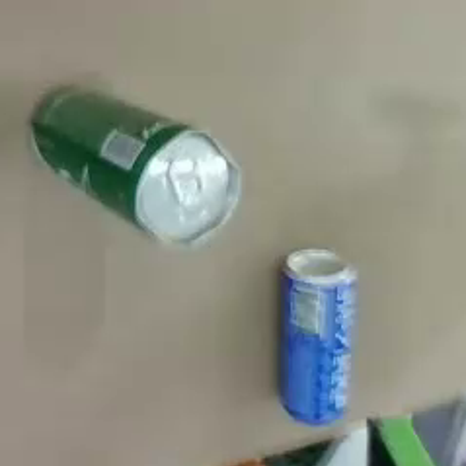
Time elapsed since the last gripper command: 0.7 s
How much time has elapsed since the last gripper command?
0.7 seconds
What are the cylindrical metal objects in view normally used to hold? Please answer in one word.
Beverages
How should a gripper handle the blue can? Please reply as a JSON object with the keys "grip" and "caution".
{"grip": "Grasp it around the sides of its body", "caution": "Use gentle force to avoid denting the thin wall"}
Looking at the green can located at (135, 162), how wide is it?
4.7 cm
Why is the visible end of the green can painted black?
It is silver, not black.
